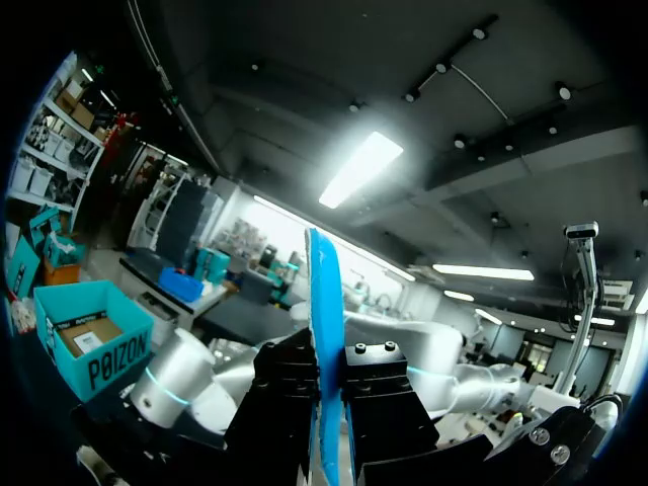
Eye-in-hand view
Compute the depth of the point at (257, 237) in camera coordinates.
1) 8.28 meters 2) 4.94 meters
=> 2) 4.94 meters
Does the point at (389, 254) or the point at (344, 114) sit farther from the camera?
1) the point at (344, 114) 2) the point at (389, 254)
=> 2) the point at (389, 254)
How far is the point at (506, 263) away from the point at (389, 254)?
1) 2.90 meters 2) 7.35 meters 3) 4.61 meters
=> 1) 2.90 meters
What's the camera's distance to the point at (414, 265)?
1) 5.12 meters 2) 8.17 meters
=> 1) 5.12 meters
